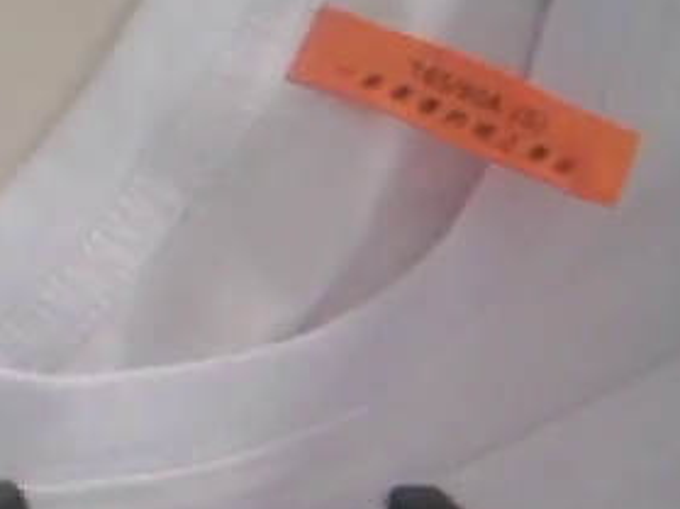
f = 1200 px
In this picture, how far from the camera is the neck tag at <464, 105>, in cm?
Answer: 19.1
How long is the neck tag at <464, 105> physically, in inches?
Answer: 2.2
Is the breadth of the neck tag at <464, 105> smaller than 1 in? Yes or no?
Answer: yes
